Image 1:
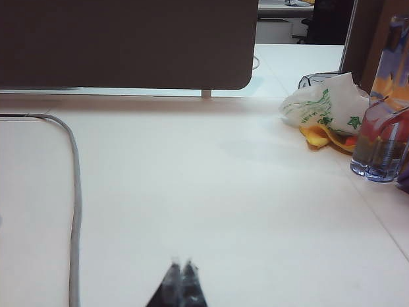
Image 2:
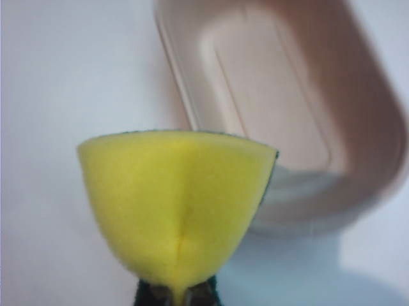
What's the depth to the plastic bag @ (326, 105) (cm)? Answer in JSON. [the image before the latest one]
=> {"answer_cm": 46.0}
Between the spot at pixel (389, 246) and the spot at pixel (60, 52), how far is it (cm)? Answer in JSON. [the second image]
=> {"answer_cm": 30.5}
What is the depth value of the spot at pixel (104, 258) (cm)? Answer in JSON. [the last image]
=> {"answer_cm": 21.7}
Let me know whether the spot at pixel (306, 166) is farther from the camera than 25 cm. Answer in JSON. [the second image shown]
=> {"answer": false}
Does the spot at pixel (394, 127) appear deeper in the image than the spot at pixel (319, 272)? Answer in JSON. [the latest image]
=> {"answer": false}
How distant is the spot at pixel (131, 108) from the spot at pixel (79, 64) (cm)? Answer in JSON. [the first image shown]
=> {"answer_cm": 13.3}
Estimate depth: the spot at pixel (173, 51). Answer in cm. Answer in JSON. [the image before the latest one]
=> {"answer_cm": 57.8}
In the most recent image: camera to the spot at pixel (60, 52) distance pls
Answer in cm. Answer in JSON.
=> {"answer_cm": 27.4}
